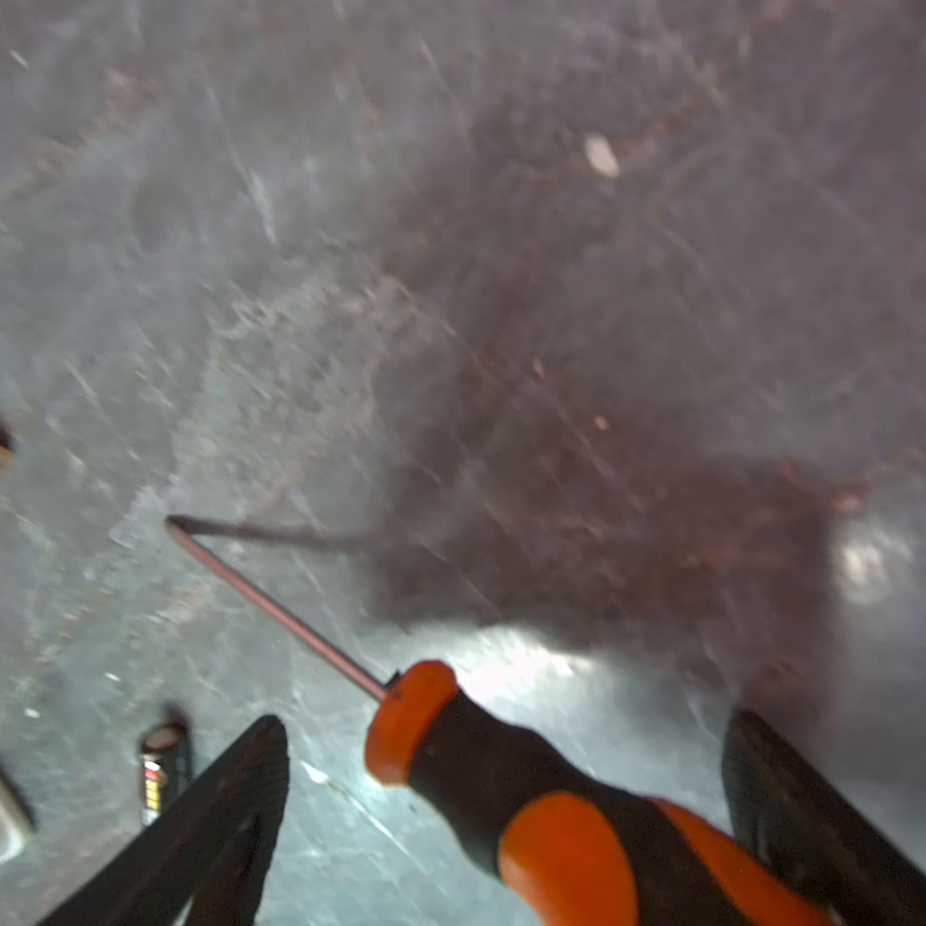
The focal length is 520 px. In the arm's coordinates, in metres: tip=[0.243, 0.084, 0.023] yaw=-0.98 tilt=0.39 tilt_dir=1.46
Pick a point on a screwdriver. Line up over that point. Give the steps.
Screwdriver: pixel (608, 856)
Going straight down, the gripper lands at: (493, 747)
Gap right in the picture ≈ 0.022 m
Gap up in the picture ≈ 0.009 m, after correcting for the viewing angle (in raw pixels, the point is below the landing spot)
Picture right, in the arm's axes = (cos(yaw), sin(yaw)) = (cos(-0.98), sin(-0.98)) = (0.557, -0.830)
Picture up, in the arm's axes = (-sin(yaw), cos(yaw)) = (0.830, 0.557)
Move = gap right · picture right + gap up · picture up = 0.022 · (0.557, -0.830) + 0.009 · (0.830, 0.557) = (0.020, -0.013) m
New position = tip + move = (0.243, 0.084) + (0.020, -0.013) = (0.263, 0.071) m
Distance to move = √(0.020² + (-0.013)²) = 0.024 m
Already lined up (within 0.02 m)? 0.024 ≥ 0.02, so no
